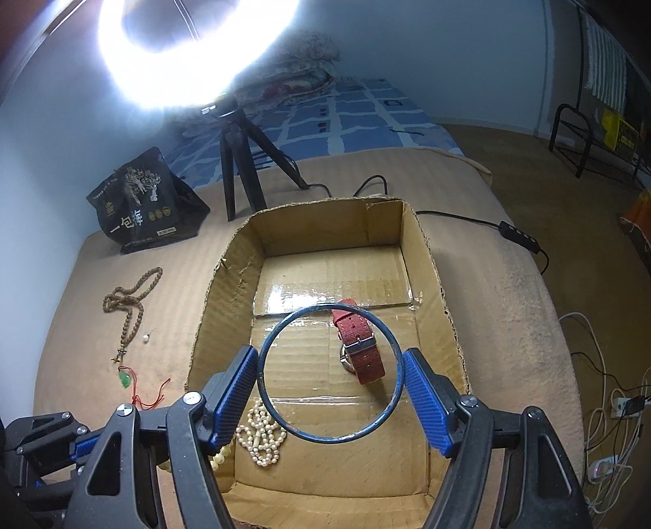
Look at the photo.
Q1. As seen in the photo, which lies farther from the camera: the surface at (280, 143) or the surface at (490, 162)?
A1. surface at (490, 162)

Q2. camera distance: the surface at (469, 169) less than the surface at (431, 288)?
A2. Nope.

Q3. Work out how far the surface at (319, 100) is from the camera's viewpoint. (Unit: centimetres) Leave out the unit.
A3. 76.8

Q4. Would you say the surface at (138, 193) is behind the surface at (494, 152), depth-wise, from the camera's view?
A4. Nope.

Q5. For the log: distance between the surface at (490, 162) and the surface at (431, 288)? (Unit: centimetres) Leave out the unit.
A5. 119.8

